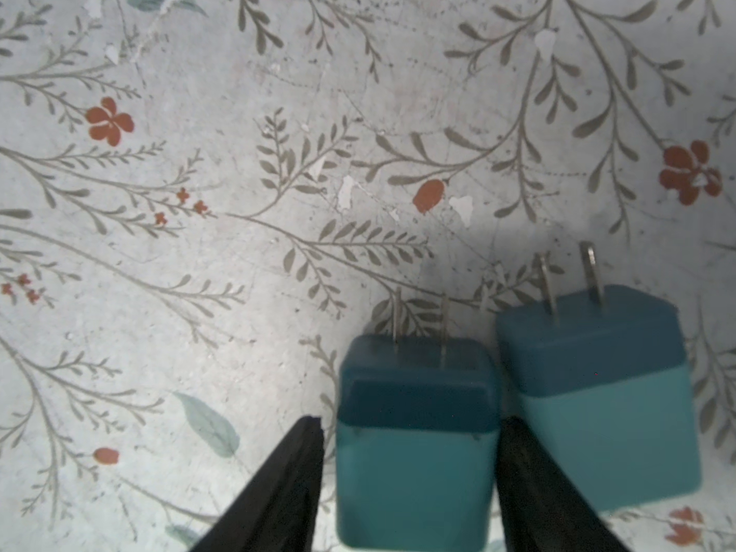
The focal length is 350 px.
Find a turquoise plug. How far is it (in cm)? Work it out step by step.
Position in the image: (595, 360)
Endpoints: (511, 397), (686, 358)
Apparent size = sqrt((686 - 511)^2 + (397 - 358)^2) = 179 px
Real size ≈ 4.3 cm
Depth = focal length * real size / apparent size = 350 * 4.3 / 179 = 8.4 cm
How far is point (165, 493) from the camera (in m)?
0.115
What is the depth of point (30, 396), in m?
0.115
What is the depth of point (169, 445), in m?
0.114
